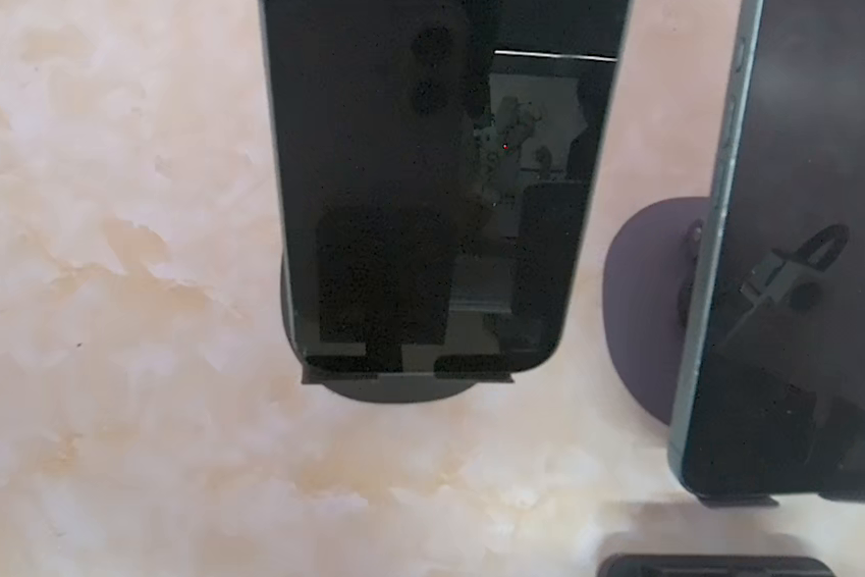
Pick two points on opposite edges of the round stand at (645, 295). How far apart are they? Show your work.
Actual span: about 6.8 cm
Opposite edges: (629, 391), (662, 200)
Span in pixels = sqrt((662 - 629)^2 + (391 - 200)^2) = 194 px
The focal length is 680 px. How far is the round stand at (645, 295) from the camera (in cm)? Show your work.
Depth = focal length * actual span / span in pixels = 680 * 6.8 / 194 = 23.8 cm
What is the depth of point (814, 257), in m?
0.172
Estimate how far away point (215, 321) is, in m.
0.238
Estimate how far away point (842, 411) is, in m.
0.188
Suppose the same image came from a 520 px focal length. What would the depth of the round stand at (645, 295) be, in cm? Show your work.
Depth = focal length * actual span / span in pixels = 520 * 6.8 / 194 = 18.2 cm
